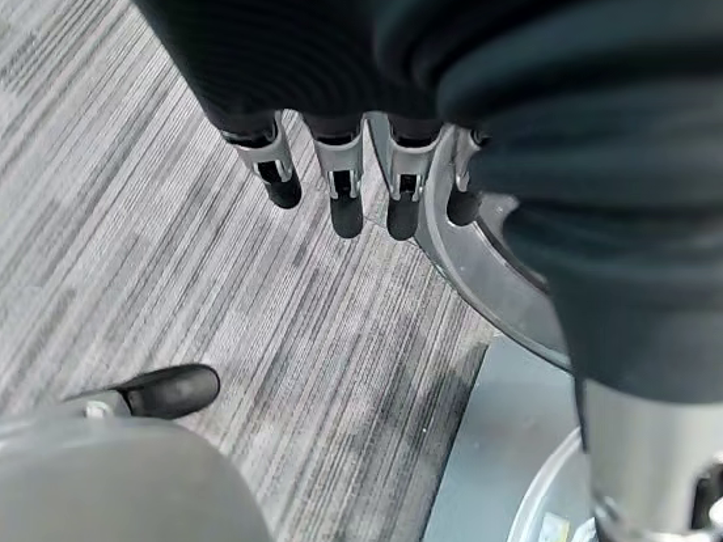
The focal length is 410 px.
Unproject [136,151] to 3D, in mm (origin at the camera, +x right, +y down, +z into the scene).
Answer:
(-269, -144, 519)

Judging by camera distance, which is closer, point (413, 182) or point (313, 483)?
point (413, 182)

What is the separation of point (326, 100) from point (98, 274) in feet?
1.618

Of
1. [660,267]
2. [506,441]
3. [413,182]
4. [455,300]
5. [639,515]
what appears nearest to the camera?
[660,267]

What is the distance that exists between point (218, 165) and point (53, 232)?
0.640 ft

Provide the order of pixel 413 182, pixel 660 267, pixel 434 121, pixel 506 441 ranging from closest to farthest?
1. pixel 660 267
2. pixel 434 121
3. pixel 413 182
4. pixel 506 441

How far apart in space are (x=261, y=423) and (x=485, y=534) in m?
0.283

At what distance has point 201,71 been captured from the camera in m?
0.083

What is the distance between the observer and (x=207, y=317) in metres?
0.508

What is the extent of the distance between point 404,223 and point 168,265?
1.354ft

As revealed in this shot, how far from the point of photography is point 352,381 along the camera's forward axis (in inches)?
21.43

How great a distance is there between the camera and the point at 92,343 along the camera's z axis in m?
0.471

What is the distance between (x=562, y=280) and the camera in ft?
0.192

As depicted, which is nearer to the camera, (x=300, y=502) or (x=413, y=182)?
(x=413, y=182)

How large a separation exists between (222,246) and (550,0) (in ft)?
1.708

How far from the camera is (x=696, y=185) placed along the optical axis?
43mm

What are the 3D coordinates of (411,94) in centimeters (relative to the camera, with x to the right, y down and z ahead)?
(1.0, -3.5, 8.1)

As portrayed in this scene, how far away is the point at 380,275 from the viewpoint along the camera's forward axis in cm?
58.5

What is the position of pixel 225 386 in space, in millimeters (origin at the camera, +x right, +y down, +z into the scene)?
(-163, 141, 499)

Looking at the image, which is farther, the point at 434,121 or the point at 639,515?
the point at 434,121

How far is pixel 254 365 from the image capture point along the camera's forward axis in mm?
513

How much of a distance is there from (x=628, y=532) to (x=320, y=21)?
0.346ft

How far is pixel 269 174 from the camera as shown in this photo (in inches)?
6.10
